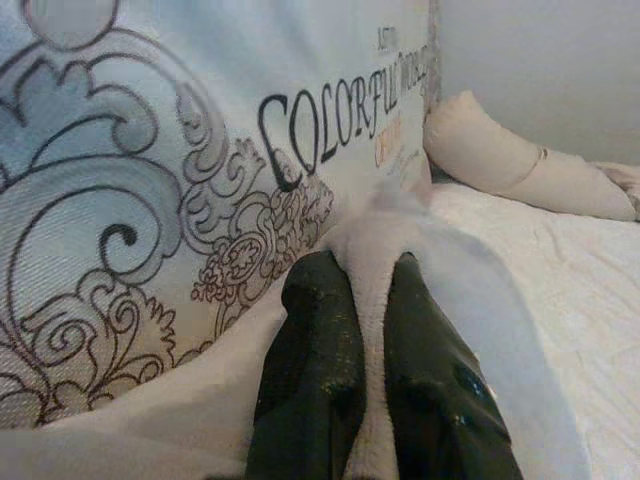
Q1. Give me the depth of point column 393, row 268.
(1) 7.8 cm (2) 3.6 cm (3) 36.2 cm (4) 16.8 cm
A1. 1

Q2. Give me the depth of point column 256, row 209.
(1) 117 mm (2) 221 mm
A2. 2

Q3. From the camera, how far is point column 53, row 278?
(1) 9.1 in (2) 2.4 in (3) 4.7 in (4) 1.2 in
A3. 3

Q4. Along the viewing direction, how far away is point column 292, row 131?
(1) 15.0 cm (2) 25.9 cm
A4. 2

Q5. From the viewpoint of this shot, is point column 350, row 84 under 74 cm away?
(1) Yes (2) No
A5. 1

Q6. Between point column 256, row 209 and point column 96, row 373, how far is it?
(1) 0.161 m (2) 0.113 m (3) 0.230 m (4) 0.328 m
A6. 2

